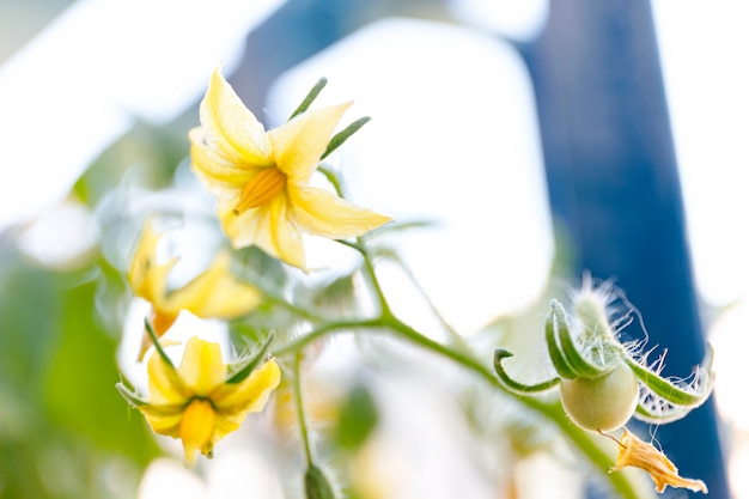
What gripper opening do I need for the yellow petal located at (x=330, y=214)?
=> About 0.4 cm.
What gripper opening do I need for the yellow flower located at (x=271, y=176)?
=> About 2.1 cm.
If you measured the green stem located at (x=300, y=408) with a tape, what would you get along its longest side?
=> About 1.4 cm.
